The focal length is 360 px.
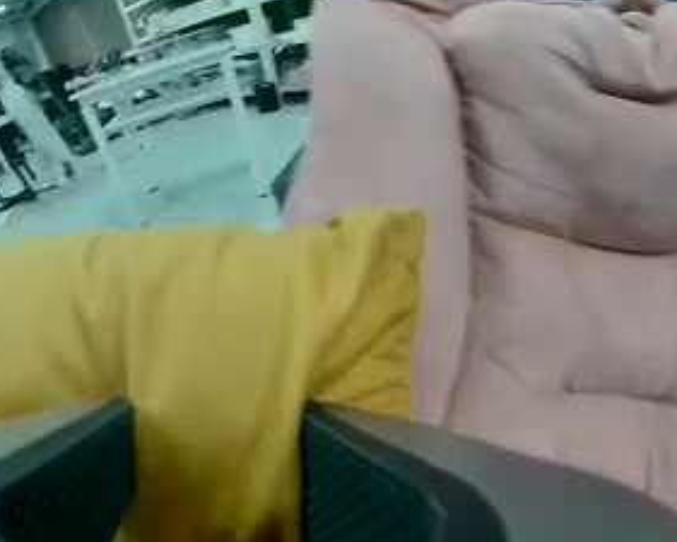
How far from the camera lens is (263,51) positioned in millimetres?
2845

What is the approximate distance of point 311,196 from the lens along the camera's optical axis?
27.2 cm

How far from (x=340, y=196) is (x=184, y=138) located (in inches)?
125.55

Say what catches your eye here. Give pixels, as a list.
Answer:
- pillow (193, 331)

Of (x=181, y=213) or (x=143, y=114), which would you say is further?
(x=181, y=213)

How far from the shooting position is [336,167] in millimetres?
274

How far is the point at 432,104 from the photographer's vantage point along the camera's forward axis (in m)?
0.29

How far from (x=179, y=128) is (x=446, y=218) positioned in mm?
3655

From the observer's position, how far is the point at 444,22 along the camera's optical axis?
0.31 metres

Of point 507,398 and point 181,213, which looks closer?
point 507,398

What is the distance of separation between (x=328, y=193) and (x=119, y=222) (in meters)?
1.99

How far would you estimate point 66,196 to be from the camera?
231.1cm

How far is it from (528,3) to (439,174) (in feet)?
0.61

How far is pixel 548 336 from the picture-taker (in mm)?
338

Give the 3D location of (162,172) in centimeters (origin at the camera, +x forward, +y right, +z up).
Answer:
(234.5, -124.5, 71.3)

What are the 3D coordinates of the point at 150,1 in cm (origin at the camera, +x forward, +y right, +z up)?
(299.9, -189.9, 301.3)

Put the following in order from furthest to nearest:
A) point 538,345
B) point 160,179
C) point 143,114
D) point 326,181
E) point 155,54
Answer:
1. point 155,54
2. point 160,179
3. point 143,114
4. point 538,345
5. point 326,181

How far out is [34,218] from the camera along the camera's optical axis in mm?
2061
